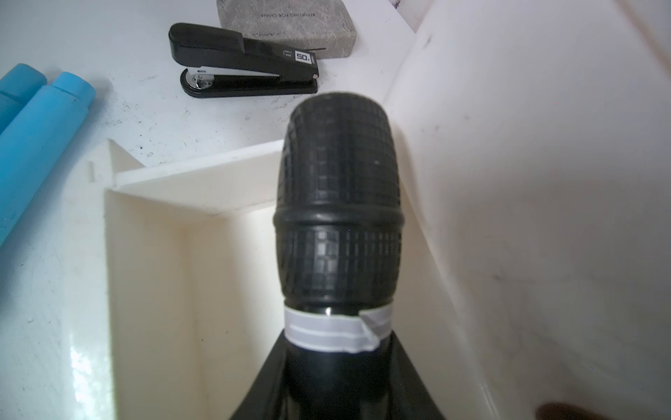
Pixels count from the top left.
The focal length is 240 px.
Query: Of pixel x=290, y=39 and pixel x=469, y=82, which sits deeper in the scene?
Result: Pixel x=290, y=39
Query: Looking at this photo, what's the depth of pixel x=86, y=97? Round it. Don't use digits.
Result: Twenty-two centimetres
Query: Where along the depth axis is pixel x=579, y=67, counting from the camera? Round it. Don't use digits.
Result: Six centimetres
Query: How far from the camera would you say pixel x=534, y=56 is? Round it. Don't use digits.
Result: Seven centimetres
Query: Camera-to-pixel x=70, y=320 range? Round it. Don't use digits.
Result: Eight centimetres
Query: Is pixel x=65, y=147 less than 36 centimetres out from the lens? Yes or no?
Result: Yes
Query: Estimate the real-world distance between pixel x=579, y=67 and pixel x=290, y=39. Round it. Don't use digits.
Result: Thirty centimetres
